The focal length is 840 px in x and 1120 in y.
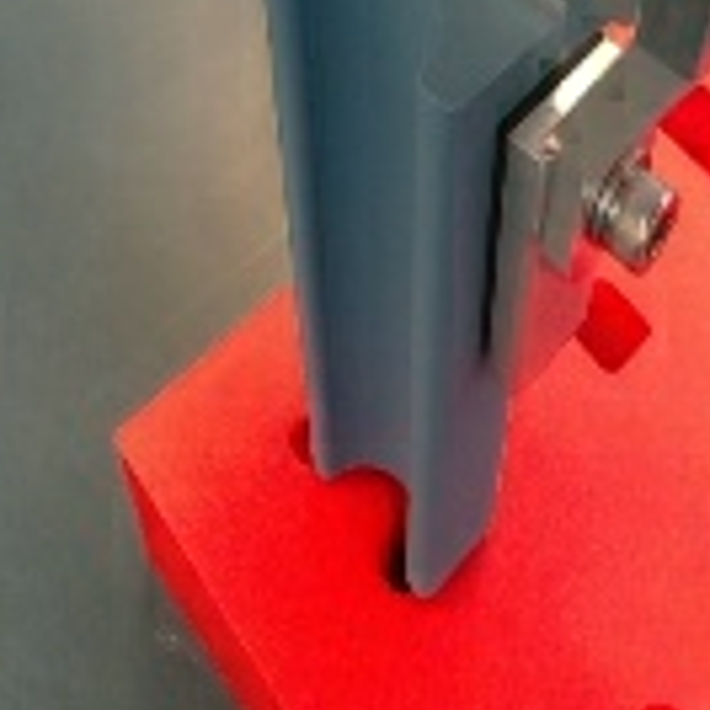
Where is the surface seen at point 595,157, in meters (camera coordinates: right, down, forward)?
(0.031, -0.019, 0.107)

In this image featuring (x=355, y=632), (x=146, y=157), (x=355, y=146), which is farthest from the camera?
(x=146, y=157)

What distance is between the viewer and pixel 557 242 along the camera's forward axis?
0.113 m

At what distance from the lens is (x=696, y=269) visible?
226mm

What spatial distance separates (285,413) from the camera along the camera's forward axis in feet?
0.659

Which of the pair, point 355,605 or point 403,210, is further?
point 355,605

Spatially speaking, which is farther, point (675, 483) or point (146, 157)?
point (146, 157)

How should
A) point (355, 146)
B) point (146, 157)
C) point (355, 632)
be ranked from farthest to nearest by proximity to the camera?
point (146, 157)
point (355, 632)
point (355, 146)

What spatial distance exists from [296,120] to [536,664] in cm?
10.2

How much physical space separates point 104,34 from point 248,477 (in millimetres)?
192

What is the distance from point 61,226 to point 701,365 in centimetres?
20.7

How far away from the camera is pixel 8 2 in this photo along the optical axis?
0.335 m

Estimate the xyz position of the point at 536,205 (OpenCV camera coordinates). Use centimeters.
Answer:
(2.4, -1.5, 11.0)

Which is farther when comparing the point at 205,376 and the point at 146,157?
the point at 146,157

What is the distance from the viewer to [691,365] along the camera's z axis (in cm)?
21.2

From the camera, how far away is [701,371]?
0.692 ft

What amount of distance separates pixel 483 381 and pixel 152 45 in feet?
0.757

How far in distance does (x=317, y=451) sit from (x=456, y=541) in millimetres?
33

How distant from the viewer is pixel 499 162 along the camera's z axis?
0.115 meters

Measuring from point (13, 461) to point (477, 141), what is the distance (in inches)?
7.37

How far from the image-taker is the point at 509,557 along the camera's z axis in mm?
186

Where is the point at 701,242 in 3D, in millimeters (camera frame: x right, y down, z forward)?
(98, -24, 230)

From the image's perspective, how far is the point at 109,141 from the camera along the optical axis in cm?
30.5
